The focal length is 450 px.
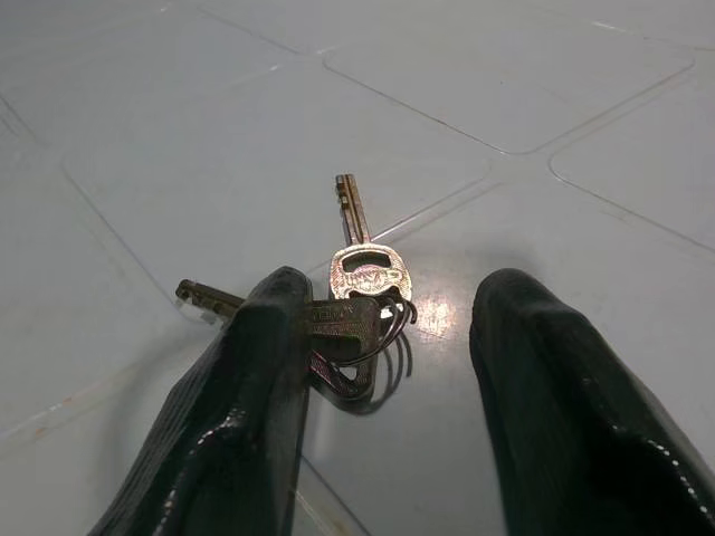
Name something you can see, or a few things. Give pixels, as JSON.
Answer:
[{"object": "wire ring", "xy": [391, 333]}]

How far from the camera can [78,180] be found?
0.15 m

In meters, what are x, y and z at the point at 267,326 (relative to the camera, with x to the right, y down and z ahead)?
(-0.016, 0.012, 0.080)

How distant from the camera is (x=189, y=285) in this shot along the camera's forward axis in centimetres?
11.3

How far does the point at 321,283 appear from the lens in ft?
0.39

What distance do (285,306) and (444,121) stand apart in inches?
4.08

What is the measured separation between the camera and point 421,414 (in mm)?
94

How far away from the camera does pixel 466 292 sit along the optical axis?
114 millimetres

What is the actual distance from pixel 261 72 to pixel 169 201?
0.08m

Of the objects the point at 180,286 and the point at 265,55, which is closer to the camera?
the point at 180,286

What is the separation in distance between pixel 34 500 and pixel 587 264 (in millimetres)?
131

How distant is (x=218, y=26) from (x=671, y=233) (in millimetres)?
214

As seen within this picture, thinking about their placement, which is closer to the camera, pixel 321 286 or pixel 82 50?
pixel 321 286

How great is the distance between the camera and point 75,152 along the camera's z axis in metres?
0.16

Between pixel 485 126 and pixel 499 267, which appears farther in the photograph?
pixel 485 126

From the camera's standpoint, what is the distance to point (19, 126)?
0.575 ft

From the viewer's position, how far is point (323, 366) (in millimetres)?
99

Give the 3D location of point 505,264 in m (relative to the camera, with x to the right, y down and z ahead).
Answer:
(0.039, 0.001, 0.118)
